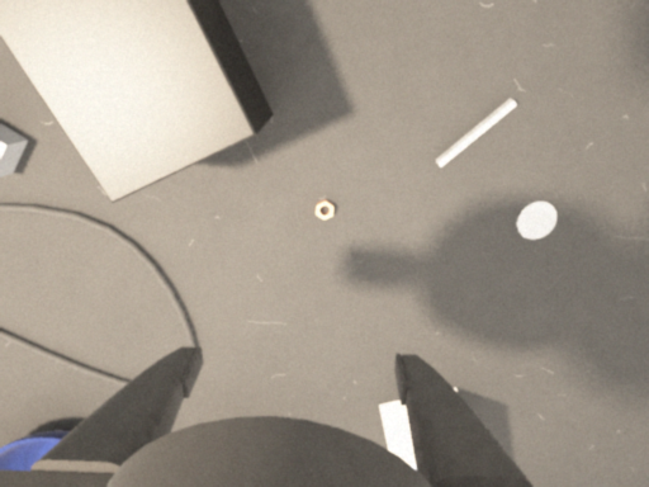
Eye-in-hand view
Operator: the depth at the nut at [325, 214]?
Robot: 25.0 centimetres
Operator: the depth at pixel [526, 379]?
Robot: 30.4 centimetres
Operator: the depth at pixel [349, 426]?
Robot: 31.5 centimetres
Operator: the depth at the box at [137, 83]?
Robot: 14.7 centimetres
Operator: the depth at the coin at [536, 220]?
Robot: 25.6 centimetres
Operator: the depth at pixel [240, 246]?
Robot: 25.9 centimetres
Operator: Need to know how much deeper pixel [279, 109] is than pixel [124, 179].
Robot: 7.0 centimetres
